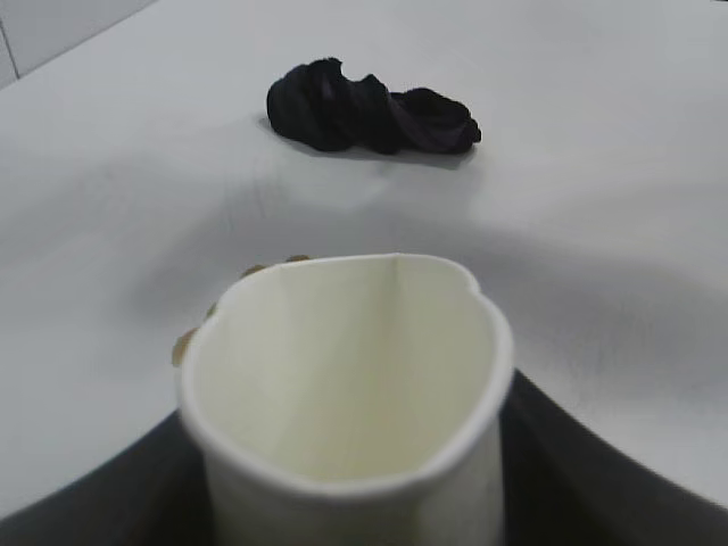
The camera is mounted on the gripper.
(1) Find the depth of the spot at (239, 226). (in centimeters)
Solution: 27.1
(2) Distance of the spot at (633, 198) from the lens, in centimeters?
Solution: 29.7
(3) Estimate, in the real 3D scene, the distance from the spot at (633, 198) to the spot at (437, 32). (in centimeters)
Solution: 20.6
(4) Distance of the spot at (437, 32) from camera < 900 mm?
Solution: yes
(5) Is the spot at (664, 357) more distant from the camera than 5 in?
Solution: yes
